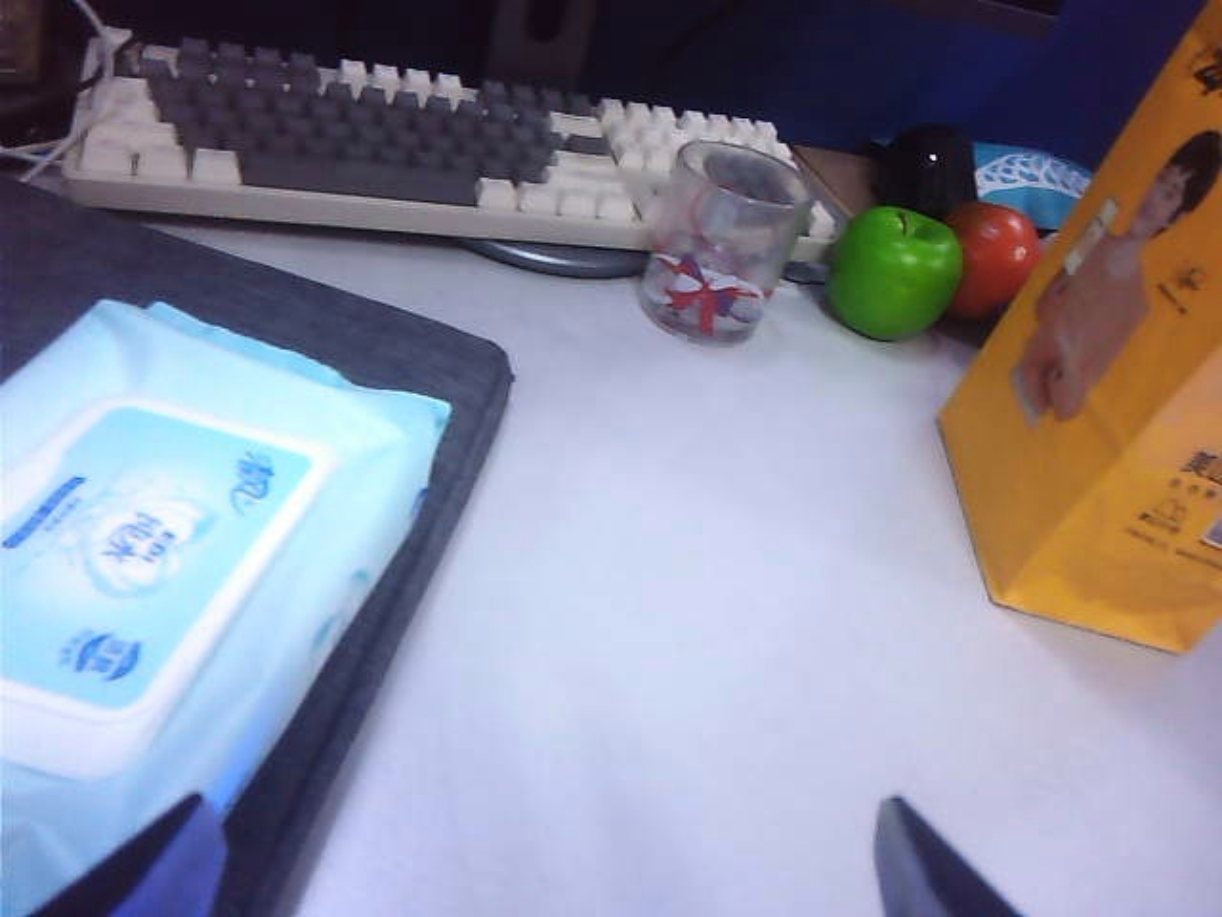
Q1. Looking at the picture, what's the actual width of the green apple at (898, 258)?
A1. The green apple at (898, 258): about 8 centimeters.

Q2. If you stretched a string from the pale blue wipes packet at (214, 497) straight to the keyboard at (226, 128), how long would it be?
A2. 30 centimeters or so.

